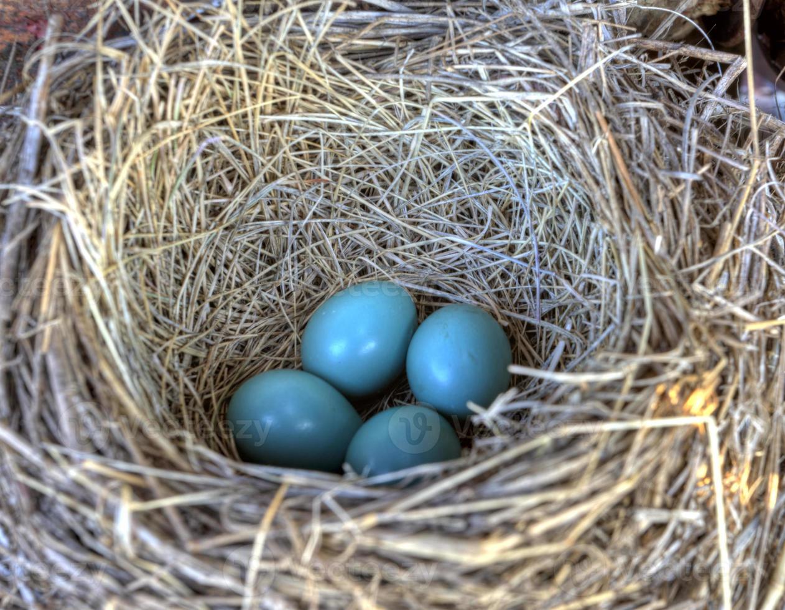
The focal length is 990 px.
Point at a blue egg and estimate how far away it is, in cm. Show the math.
Pixel: (292, 421)
Endpoints: (229, 408), (353, 434)
Size in the image = √((353 - 229)² + (434 - 408)²) = 127 px
Real size ≈ 2.6 cm
Depth = focal length × real size / size in the image = 990 × 2.6 / 127 = 20.3 cm
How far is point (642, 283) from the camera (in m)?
0.19
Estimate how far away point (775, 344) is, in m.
0.19
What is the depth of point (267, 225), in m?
0.23
